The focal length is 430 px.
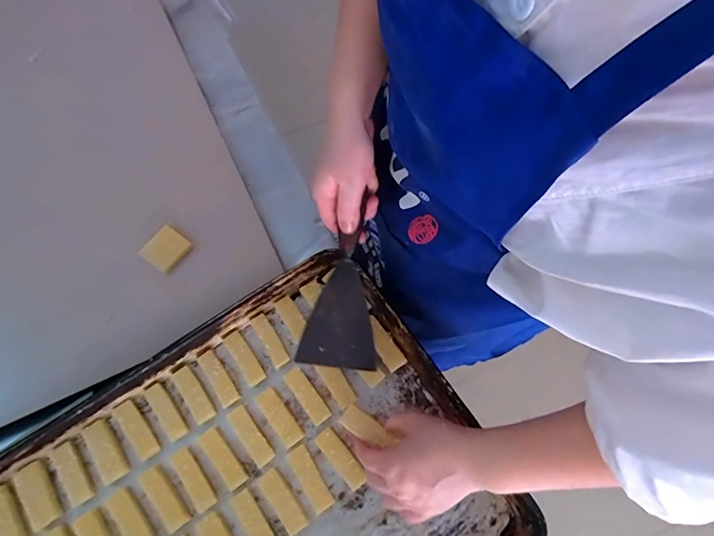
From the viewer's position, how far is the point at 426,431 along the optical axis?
1.406ft

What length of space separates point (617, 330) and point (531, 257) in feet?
0.20

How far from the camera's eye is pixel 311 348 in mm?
478

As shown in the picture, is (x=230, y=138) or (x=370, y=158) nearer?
(x=370, y=158)

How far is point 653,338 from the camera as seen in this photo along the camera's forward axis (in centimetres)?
20.9

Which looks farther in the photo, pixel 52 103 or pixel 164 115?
pixel 164 115

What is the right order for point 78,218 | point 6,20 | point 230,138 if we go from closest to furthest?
point 230,138 < point 6,20 < point 78,218

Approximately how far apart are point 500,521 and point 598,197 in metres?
0.43

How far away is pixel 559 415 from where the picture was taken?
38.2 cm

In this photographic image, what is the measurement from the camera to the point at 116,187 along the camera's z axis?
114.8 centimetres

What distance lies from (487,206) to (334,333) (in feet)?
0.92

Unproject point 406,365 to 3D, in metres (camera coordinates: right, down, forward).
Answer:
(0.062, 0.121, 0.531)

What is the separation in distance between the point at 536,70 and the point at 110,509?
589 mm

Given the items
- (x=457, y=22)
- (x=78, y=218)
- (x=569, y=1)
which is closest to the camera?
(x=569, y=1)

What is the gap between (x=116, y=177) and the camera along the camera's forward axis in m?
1.13

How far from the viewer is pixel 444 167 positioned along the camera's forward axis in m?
0.27

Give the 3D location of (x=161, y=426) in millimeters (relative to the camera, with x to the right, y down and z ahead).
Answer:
(-232, 188, 501)

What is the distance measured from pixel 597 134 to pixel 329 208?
0.987 ft

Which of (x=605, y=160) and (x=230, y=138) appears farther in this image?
(x=230, y=138)

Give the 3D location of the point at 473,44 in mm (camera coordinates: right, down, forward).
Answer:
(51, -98, 189)

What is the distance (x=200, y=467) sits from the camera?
1.588ft

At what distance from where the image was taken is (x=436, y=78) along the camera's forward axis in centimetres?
22.1

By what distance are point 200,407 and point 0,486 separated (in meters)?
0.24
